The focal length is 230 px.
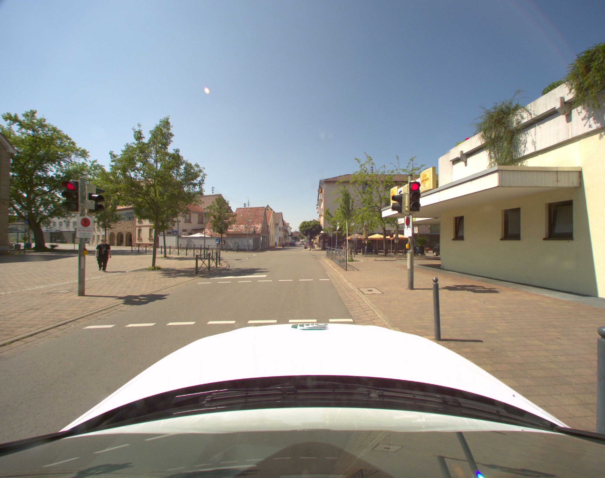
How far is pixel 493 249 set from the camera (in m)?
7.97

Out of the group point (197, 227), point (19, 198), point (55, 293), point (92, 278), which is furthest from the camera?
point (197, 227)

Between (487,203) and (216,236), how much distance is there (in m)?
39.1

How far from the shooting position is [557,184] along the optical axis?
561 centimetres

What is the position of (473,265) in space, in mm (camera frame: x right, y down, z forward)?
(6515, 1051, 8839)

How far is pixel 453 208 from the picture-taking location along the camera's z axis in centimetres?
977

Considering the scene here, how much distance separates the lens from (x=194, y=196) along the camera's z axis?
12.0 meters

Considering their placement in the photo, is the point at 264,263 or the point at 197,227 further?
the point at 197,227

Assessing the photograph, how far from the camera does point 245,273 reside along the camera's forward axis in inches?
417

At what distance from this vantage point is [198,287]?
7.61 m

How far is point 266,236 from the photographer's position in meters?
43.2

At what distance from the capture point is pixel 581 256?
554 cm

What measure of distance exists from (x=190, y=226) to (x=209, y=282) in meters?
42.2

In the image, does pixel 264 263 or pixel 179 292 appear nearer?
pixel 179 292

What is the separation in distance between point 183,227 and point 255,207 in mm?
15401

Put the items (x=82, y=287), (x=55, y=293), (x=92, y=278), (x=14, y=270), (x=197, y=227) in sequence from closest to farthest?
(x=55, y=293), (x=82, y=287), (x=92, y=278), (x=14, y=270), (x=197, y=227)

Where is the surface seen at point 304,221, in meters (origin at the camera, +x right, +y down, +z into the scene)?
(-0.46, -2.76, 39.18)

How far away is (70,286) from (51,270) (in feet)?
20.7

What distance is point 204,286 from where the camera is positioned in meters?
7.83

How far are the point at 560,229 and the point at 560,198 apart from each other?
2.69 ft

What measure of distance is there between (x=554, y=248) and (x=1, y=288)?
16360 millimetres

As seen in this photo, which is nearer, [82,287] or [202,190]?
[82,287]

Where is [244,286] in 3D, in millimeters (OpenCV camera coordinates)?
(-2065, 1585, 7525)
